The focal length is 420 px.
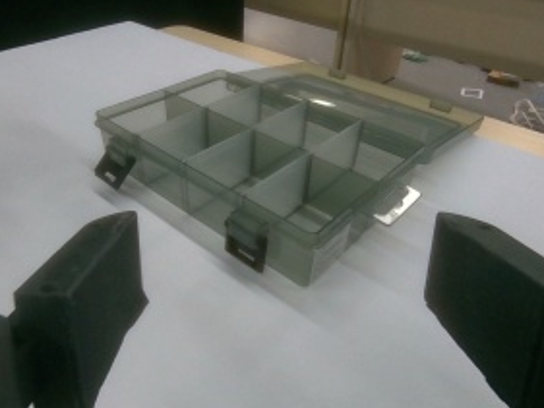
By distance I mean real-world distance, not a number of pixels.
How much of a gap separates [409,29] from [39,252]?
5.561ft

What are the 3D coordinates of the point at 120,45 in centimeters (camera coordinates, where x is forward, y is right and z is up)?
(54.3, -19.9, 20.8)

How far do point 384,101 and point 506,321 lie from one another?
38.2cm

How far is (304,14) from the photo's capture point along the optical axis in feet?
6.114

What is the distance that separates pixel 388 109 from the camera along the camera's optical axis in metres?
0.416

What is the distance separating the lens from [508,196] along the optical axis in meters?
0.317

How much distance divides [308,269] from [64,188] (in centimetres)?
18.8

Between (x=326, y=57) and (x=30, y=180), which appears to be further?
(x=326, y=57)

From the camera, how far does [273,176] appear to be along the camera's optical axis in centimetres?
25.0

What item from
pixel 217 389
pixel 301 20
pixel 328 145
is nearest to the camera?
pixel 217 389

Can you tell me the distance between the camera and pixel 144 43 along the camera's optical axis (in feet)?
1.813

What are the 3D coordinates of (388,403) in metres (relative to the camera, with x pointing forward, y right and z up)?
(0.186, 0.051, -0.087)

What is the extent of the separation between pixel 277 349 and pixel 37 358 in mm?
153

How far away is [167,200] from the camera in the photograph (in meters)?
0.287

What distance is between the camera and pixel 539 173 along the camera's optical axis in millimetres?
345

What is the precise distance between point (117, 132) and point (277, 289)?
6.06 inches

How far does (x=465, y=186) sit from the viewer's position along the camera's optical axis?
0.325 metres

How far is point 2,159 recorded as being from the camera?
0.319 metres

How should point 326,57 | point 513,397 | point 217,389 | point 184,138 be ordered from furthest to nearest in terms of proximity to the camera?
point 326,57 → point 184,138 → point 217,389 → point 513,397

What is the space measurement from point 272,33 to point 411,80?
932mm

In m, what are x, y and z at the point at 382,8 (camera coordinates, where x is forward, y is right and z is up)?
(1.665, 0.425, 0.759)

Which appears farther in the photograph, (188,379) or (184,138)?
(184,138)

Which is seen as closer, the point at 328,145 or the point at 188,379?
the point at 188,379
